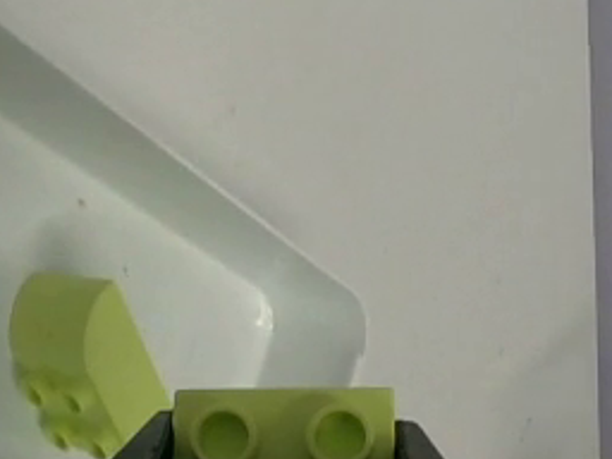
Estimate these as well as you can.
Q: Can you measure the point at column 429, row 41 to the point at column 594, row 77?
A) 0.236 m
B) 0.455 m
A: A
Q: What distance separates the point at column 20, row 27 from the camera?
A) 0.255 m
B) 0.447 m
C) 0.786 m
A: A
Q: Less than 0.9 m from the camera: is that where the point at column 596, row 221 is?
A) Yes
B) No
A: A
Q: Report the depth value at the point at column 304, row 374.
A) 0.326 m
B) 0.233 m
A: A
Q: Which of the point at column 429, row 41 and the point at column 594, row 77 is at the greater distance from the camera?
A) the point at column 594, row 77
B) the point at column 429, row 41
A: A
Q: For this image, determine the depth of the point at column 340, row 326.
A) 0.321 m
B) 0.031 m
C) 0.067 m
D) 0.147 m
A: A
